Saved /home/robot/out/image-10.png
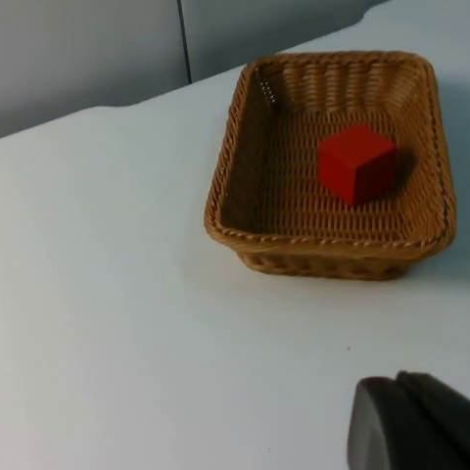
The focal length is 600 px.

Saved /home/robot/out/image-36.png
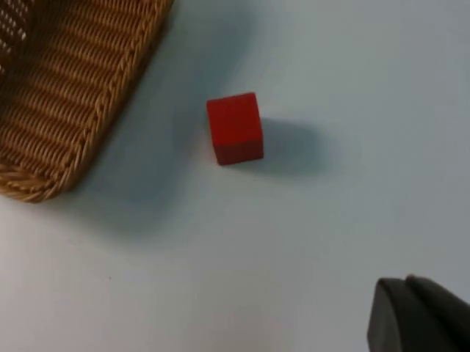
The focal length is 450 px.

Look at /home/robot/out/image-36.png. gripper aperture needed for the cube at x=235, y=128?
About 4.8 centimeters, judging by the image.
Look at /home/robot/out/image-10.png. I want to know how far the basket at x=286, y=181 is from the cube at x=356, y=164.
I'd say 8.9 centimeters.
